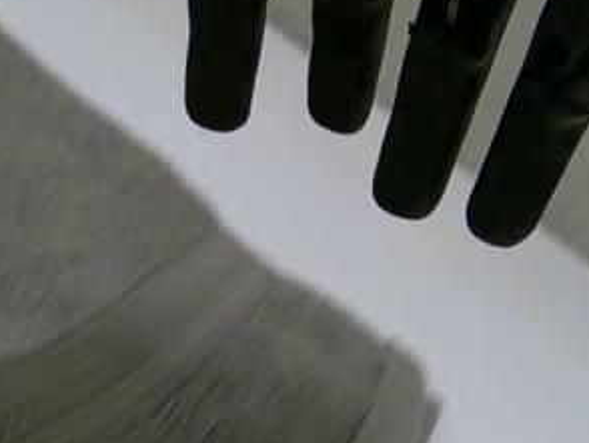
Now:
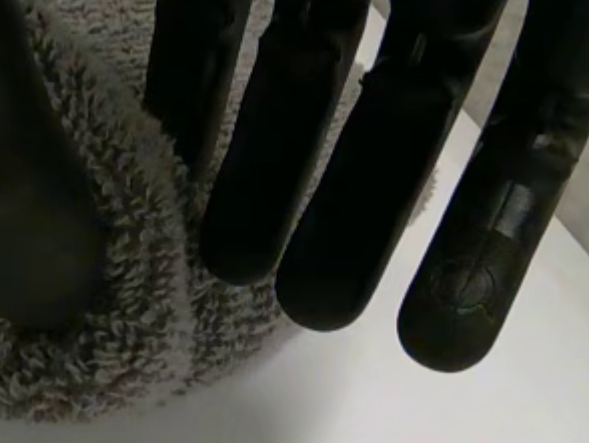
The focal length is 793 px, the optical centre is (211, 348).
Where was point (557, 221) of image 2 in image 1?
hidden
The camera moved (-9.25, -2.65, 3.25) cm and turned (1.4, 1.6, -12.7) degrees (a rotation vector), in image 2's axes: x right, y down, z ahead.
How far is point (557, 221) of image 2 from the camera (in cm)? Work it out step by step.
Match in image 1: hidden, so can't triangulate
Depth by eye ≈ 59.1 cm
